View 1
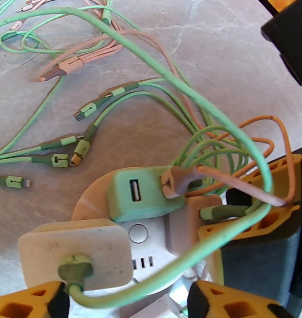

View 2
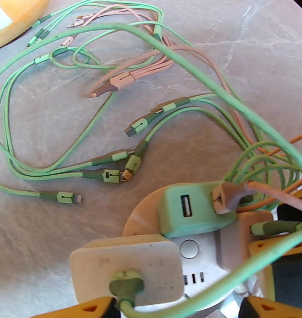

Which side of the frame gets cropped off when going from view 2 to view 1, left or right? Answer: left
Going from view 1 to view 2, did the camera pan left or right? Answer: left
